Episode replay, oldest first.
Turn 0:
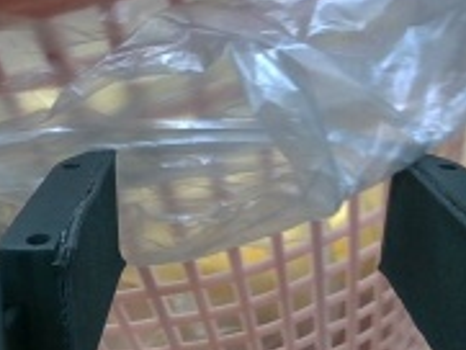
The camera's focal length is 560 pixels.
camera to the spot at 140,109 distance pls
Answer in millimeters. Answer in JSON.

{"value_mm": 100}

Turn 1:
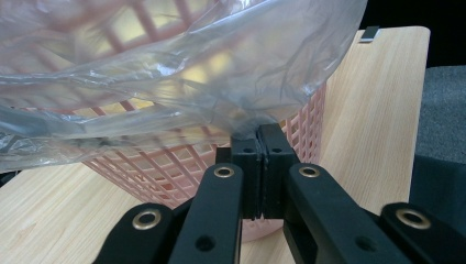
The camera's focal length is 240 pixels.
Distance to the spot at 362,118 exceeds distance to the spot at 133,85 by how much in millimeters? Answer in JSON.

{"value_mm": 205}

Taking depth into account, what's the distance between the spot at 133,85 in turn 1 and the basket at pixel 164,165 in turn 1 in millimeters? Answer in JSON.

{"value_mm": 65}

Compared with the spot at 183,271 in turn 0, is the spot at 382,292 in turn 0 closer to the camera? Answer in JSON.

{"value": false}

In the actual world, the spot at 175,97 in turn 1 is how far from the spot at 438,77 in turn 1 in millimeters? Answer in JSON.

{"value_mm": 1579}

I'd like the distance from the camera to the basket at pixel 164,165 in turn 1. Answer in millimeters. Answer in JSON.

{"value_mm": 141}

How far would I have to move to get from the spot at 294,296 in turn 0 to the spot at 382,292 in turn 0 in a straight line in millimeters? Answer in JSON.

{"value_mm": 32}

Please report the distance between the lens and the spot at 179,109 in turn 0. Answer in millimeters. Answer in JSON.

{"value_mm": 99}

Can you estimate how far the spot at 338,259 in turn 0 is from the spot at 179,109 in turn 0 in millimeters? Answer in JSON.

{"value_mm": 75}

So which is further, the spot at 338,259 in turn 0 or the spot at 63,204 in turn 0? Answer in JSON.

{"value": "spot at 338,259 in turn 0"}

